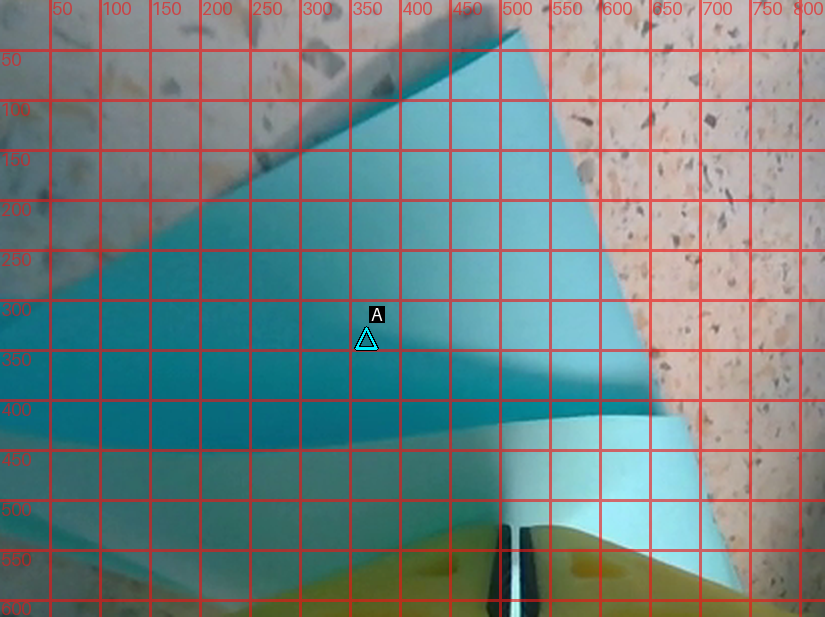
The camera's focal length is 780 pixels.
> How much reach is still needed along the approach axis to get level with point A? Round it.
1 cm
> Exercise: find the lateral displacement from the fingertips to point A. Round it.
left by 2 cm
